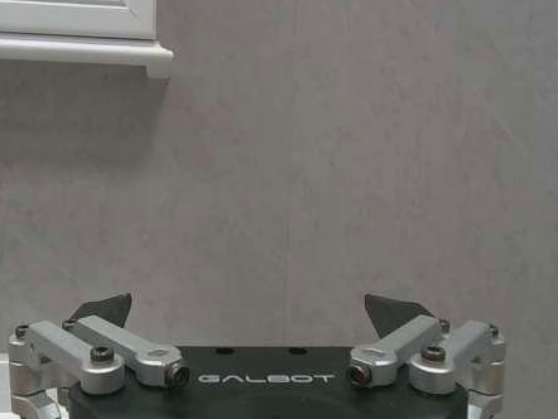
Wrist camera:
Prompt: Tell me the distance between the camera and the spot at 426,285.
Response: 71.7 centimeters

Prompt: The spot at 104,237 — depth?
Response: 61.5 centimeters

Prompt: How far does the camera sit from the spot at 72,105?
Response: 57.9 centimeters

